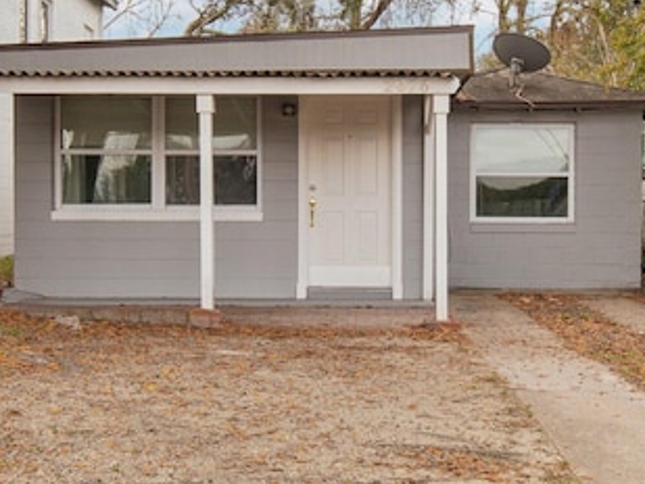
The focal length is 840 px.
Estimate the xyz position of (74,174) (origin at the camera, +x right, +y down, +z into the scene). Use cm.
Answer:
(-273, -75, 933)

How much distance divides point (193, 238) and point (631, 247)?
230 inches

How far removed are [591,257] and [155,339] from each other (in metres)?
6.23

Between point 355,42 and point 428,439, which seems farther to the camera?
point 355,42

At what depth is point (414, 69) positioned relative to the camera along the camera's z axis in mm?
8422

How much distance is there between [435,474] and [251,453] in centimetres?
94

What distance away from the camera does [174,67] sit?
896 cm

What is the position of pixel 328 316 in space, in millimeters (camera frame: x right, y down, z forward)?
(66, 748, 8566)

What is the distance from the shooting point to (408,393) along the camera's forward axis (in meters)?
5.67

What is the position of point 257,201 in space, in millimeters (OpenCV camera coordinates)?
(-710, -450, 9309)

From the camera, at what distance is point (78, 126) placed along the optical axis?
366 inches

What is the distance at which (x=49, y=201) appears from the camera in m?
9.28

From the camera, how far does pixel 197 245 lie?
933 centimetres

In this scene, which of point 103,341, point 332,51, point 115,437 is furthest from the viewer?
point 332,51

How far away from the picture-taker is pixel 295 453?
4.29 meters

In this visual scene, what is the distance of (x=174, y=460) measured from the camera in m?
4.16

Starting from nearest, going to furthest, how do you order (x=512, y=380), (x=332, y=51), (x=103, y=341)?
1. (x=512, y=380)
2. (x=103, y=341)
3. (x=332, y=51)

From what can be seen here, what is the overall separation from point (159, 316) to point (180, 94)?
2.27 metres

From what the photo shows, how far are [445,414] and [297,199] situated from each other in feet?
14.9

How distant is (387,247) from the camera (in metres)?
9.29

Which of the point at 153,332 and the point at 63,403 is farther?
the point at 153,332

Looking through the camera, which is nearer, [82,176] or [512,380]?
[512,380]

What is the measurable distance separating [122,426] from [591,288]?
26.5 feet
